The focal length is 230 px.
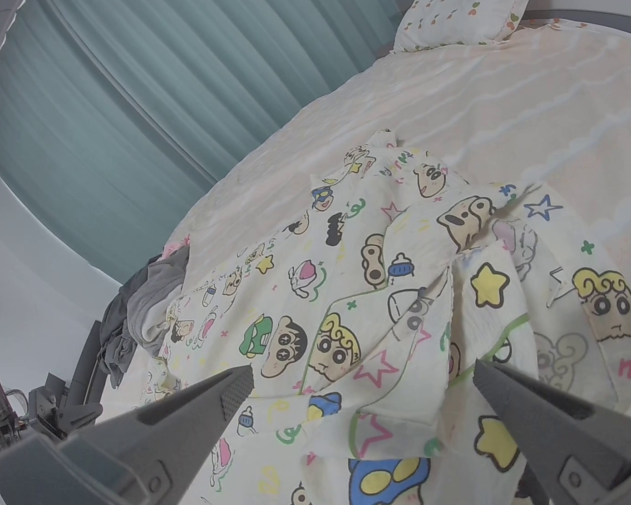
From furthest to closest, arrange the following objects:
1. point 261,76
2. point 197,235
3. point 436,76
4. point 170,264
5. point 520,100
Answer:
point 261,76 > point 197,235 > point 170,264 > point 436,76 > point 520,100

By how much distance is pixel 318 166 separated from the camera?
411 mm

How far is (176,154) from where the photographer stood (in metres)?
1.42

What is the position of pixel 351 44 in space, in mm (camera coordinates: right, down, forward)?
(160, -1227, 1099)

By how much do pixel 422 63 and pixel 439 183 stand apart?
55.1 cm

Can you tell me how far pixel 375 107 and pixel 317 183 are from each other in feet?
0.87

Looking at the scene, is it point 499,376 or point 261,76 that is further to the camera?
point 261,76

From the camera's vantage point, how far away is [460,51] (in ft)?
1.26

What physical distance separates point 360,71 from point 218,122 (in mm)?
929

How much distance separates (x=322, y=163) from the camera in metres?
0.41

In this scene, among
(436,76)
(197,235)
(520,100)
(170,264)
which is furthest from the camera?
(197,235)

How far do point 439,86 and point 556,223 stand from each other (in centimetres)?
37.3

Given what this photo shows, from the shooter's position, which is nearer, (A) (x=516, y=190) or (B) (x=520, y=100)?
(A) (x=516, y=190)

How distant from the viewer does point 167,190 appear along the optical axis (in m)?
1.58

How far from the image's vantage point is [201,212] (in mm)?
1076

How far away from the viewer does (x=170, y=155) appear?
1.43 m

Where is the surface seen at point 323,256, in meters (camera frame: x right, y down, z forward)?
(0.008, 0.004, 0.238)

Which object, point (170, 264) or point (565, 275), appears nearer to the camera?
point (565, 275)

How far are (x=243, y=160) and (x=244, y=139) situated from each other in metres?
0.36

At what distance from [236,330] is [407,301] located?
20.0 cm

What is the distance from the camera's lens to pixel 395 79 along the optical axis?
1.652 feet

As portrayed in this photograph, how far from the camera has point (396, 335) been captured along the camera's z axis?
0.14 meters

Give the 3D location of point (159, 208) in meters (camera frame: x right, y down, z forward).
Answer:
(-1.215, -0.332, 1.673)
